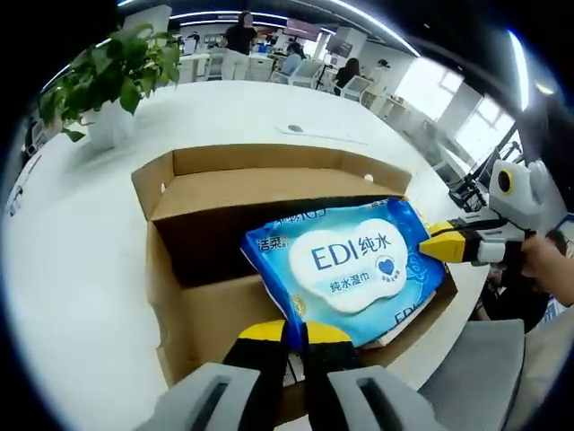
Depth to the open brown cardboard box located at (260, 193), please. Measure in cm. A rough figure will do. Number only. 17
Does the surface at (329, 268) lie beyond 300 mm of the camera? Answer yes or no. No.
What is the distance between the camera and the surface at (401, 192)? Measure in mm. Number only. 233
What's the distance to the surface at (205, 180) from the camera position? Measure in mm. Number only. 200
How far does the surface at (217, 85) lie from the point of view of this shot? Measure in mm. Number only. 553
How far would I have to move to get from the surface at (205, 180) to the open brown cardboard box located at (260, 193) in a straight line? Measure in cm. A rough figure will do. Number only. 9
